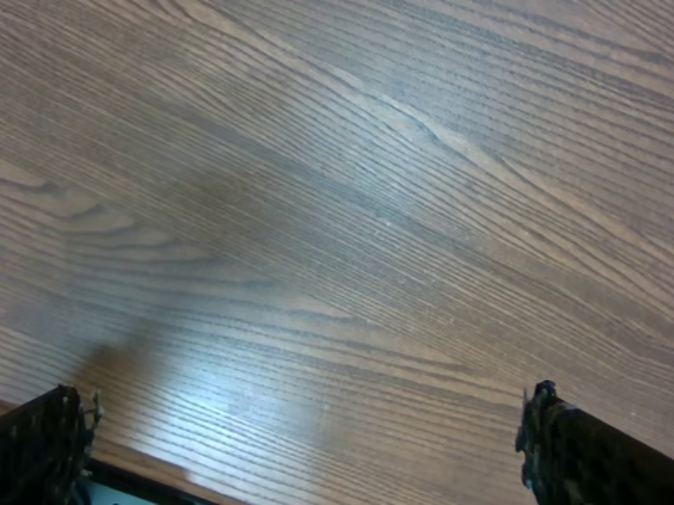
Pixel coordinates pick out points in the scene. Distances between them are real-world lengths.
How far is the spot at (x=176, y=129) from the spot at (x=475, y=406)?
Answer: approximately 33.4 cm
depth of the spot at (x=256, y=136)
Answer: approximately 33.2 cm
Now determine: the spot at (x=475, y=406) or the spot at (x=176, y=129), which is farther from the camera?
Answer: the spot at (x=475, y=406)
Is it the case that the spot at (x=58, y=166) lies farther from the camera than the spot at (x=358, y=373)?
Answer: no
